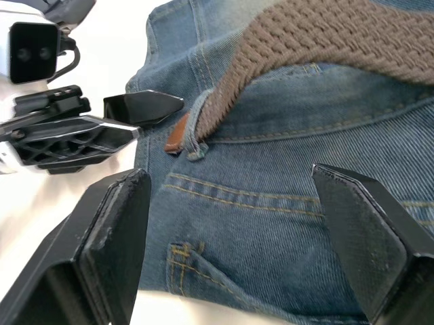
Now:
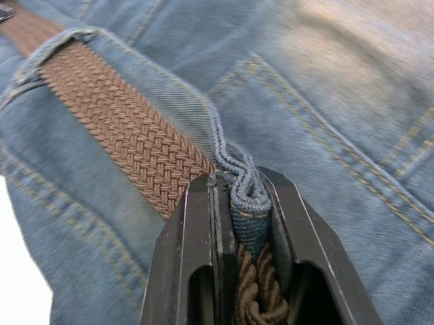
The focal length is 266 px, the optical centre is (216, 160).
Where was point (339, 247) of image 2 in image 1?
on the gripper
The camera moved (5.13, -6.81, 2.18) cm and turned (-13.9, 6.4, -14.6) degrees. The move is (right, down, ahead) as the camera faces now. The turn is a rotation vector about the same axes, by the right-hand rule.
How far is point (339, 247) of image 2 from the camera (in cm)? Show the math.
Same point in image 1: it moves with the camera, so can't triangulate
Depth ≈ 6.1 cm
